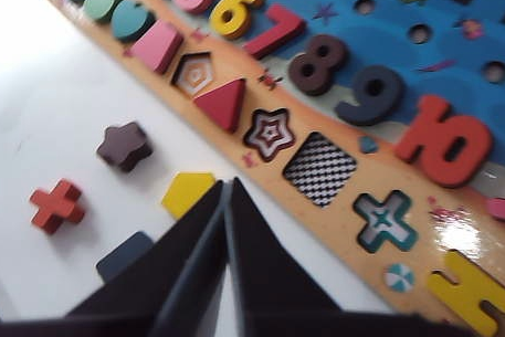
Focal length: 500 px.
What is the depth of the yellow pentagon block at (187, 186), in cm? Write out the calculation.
Real span ≈ 2.9 cm
Opposite edges: (167, 209), (201, 172)
Span in the image = √((201 - 167)² + (209 - 172)²) = 50 px
Depth = focal length · real span / span in the image = 500 · 2.9 / 50 = 29.0 cm
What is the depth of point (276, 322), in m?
0.061
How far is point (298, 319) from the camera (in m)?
0.062
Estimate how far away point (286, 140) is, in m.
0.298
